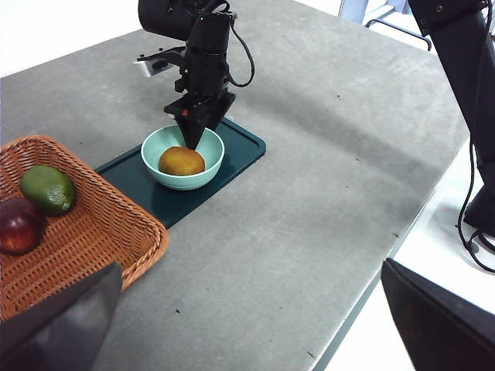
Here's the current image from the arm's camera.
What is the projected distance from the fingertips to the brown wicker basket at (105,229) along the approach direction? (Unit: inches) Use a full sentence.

Moving straight along its axis, the tool tip reaches the level of the brown wicker basket at (105,229) after 12.3 inches.

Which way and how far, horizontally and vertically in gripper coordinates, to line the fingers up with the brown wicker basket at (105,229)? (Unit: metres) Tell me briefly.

Move 0.197 metres to the left and 0.147 metres down.

